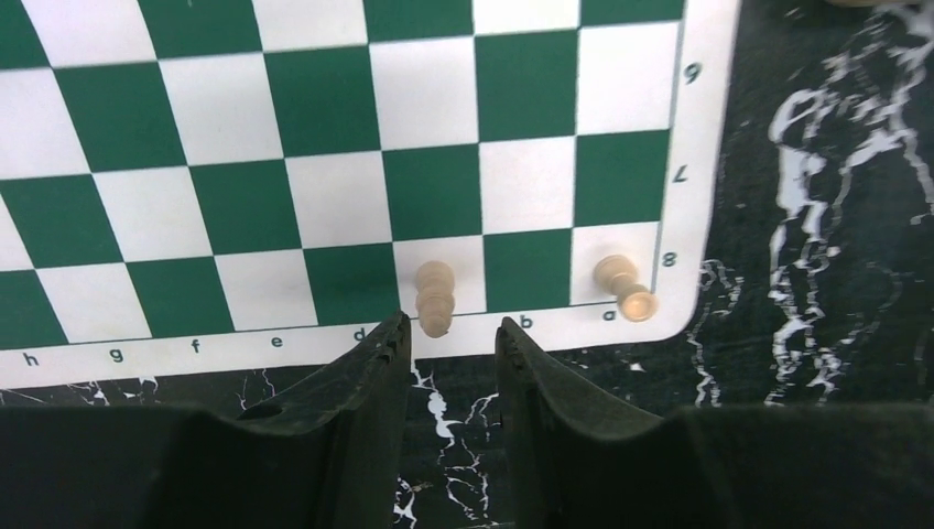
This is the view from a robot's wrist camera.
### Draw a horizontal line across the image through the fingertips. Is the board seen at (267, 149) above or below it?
The board seen at (267, 149) appears above the fingertips in the image.

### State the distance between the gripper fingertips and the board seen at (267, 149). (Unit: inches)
About 3.9 in from the board seen at (267, 149).

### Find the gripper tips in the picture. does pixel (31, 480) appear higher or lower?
In the picture, pixel (31, 480) appears lower than the gripper tips.

